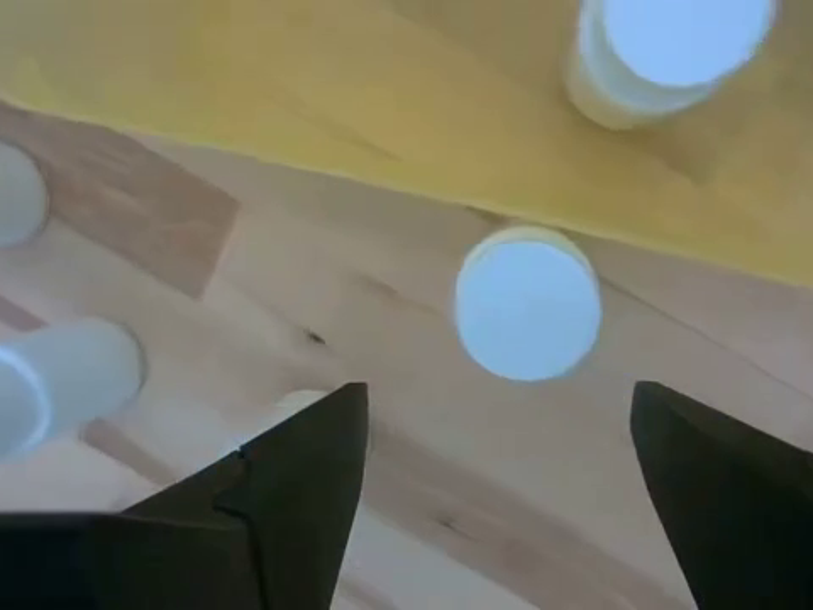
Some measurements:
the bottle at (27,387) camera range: 7.1 in
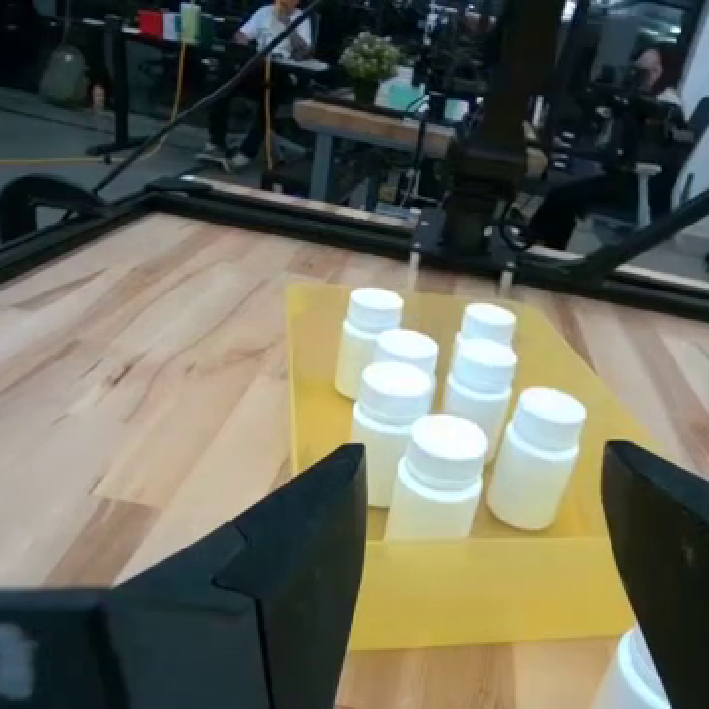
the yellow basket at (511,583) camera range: 10.1 in
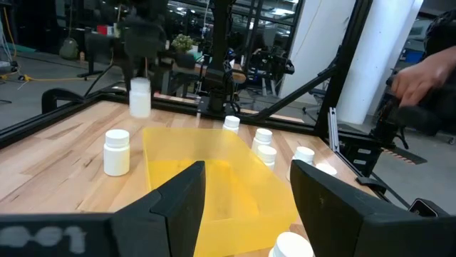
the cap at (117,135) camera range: 14.4 in
